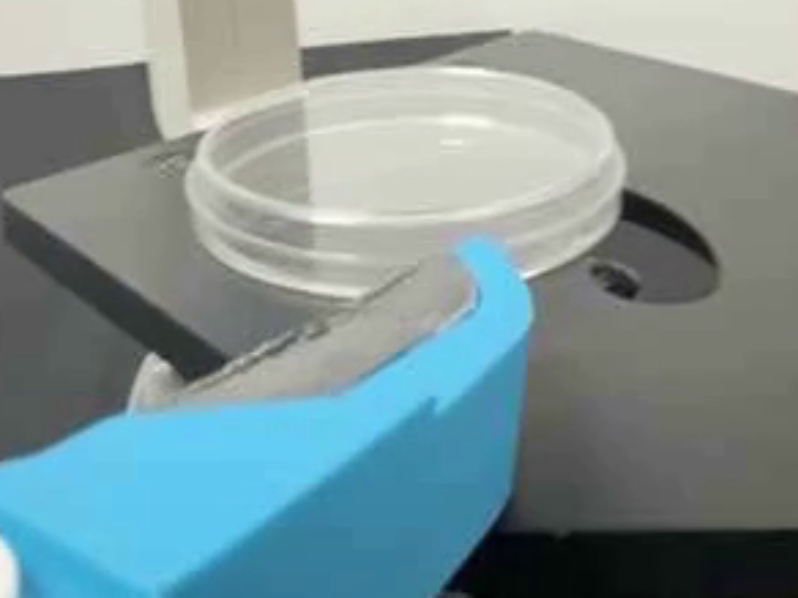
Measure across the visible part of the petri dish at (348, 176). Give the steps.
Actual size ≈ 8.5 cm
Opposite edges: (190, 205), (619, 152)
Size in the image = √((619 - 190)² + (205 - 152)²) = 432 px
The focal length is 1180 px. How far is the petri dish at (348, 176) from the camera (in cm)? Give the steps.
Depth = focal length · actual size / size in the image = 1180 · 8.5 / 432 = 23.2 cm
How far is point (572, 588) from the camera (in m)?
0.159
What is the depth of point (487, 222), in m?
0.211
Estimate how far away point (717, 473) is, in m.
0.163
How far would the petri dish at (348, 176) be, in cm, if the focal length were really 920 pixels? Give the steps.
Depth = focal length · actual size / size in the image = 920 · 8.5 / 432 = 18.1 cm
